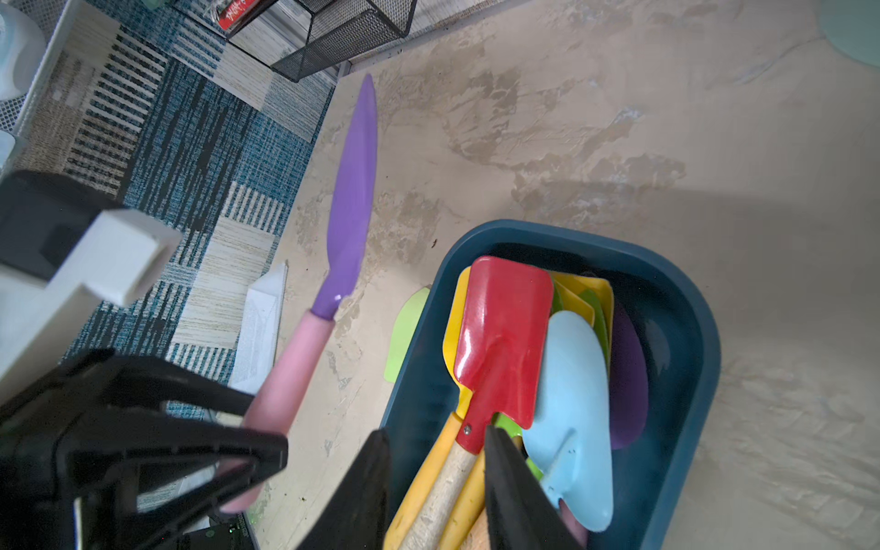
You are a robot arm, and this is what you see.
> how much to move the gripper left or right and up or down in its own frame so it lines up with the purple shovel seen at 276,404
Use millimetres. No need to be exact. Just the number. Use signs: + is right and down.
-80, 37
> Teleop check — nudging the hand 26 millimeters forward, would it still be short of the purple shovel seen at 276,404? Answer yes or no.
yes
